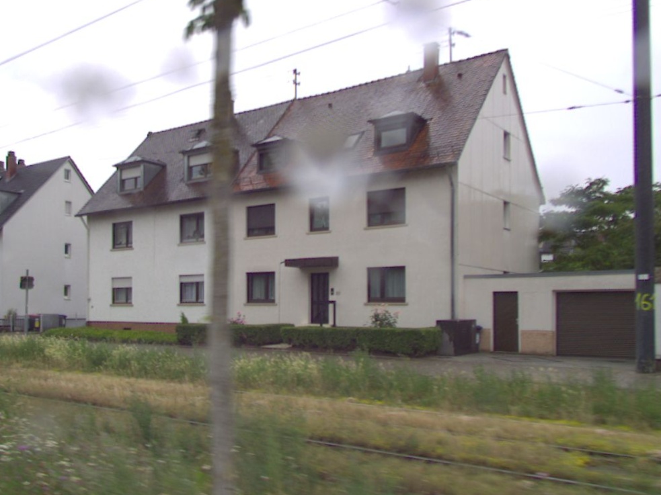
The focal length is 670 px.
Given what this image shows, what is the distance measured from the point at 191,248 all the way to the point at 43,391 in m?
18.9

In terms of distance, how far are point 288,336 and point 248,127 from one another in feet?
67.7

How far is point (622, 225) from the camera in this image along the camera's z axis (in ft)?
89.9

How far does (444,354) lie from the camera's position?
22.0 m

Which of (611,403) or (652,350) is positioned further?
(652,350)

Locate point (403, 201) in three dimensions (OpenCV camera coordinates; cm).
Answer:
(255, -160, 2522)

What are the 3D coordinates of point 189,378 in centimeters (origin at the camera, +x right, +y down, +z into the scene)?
(-301, 272, 1399)

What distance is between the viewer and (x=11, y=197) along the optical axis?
40.6m

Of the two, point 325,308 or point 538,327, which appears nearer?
point 538,327

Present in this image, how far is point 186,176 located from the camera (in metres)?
31.5

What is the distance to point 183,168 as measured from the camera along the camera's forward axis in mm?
32821

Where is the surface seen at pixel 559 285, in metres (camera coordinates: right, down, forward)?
(7.08, 1.22, 22.72)

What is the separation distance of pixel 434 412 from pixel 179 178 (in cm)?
2432

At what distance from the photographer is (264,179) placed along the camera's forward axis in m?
28.4

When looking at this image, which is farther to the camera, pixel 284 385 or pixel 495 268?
pixel 495 268

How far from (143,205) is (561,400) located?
80.8 ft

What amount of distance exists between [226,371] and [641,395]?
7.77 metres

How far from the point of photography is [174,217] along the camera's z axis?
30956 mm

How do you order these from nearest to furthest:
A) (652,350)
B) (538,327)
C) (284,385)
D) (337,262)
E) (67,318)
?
(284,385) < (652,350) < (538,327) < (337,262) < (67,318)

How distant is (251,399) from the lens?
1105 centimetres

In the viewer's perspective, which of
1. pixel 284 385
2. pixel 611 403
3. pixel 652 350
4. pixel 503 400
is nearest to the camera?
pixel 611 403

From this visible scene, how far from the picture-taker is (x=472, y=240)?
2493cm

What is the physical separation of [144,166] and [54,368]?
734 inches
